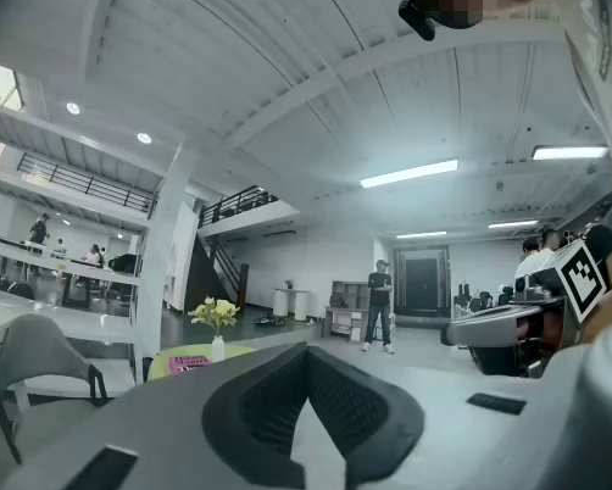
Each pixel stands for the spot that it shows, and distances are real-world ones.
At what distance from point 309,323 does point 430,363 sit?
8.491ft

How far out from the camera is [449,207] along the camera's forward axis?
334.4cm

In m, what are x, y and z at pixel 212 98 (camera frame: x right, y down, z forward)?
(-1.015, -1.596, 1.574)

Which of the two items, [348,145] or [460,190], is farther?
[460,190]

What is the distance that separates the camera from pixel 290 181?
3.21 meters

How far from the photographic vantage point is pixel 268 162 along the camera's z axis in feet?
8.92

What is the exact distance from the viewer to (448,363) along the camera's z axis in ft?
6.93

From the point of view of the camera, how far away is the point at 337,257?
4.58 metres

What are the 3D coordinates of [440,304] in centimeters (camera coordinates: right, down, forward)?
(447.5, 195.9, 511.7)

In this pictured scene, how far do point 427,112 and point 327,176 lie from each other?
175.1 centimetres

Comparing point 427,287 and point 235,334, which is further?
point 427,287

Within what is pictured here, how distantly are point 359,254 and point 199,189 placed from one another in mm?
7965

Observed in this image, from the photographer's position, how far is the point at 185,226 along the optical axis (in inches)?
154.46

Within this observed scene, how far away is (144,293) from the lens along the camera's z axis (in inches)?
54.04

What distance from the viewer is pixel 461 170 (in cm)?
218.8

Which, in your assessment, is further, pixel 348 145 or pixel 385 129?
pixel 348 145

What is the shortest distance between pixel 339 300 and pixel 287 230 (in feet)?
7.77

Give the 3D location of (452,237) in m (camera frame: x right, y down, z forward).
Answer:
(4.577, -0.270, 4.817)

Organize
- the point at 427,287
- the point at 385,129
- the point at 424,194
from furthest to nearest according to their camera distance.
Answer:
the point at 427,287, the point at 424,194, the point at 385,129

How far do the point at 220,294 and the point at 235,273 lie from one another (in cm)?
99.6

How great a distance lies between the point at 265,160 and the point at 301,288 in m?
3.39

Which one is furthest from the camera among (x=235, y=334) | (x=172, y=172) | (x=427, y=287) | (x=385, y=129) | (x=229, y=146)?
(x=427, y=287)

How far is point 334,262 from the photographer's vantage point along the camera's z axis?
4.58 m
